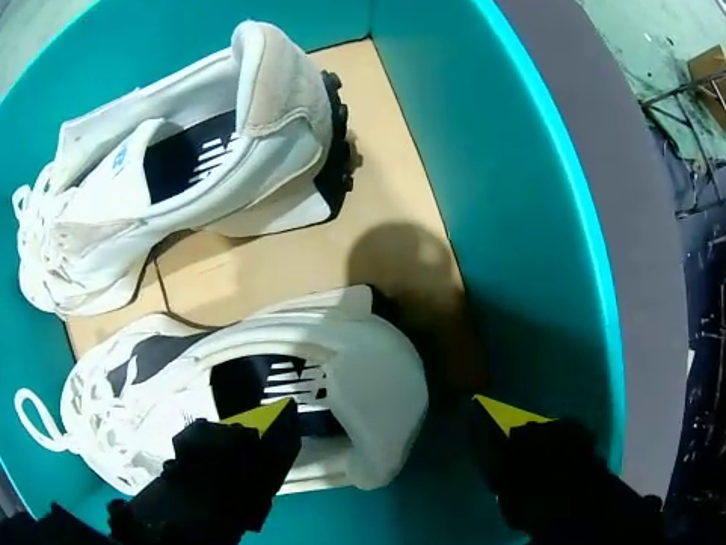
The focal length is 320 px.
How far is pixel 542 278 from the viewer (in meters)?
0.107

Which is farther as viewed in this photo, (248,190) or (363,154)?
(363,154)

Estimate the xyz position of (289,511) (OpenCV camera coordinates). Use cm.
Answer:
(-4.3, 13.1, 13.8)

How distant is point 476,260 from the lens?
0.173 m

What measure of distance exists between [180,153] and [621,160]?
361 mm

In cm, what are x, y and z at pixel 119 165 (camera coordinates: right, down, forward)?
(-11.6, -5.2, 11.3)

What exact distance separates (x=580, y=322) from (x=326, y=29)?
0.771 feet

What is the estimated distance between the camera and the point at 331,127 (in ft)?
0.454

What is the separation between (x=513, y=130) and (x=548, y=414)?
12.8 cm

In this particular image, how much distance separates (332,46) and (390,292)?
7.69 inches

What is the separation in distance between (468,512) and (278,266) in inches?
7.14

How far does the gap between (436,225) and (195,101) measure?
0.169 metres

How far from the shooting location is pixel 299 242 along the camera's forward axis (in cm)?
20.9

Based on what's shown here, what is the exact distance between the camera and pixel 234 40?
0.302 ft

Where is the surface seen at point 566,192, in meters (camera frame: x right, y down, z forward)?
(0.058, -0.024, 0.077)

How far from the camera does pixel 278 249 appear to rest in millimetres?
209

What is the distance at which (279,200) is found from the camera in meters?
0.168

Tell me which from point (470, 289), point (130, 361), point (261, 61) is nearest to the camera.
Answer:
point (261, 61)

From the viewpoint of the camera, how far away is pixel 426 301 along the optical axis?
0.685 feet

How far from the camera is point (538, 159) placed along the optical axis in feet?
0.279

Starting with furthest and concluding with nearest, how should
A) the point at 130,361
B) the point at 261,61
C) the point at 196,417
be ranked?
the point at 130,361 > the point at 196,417 > the point at 261,61

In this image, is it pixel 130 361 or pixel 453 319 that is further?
pixel 453 319

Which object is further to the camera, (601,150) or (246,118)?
(601,150)
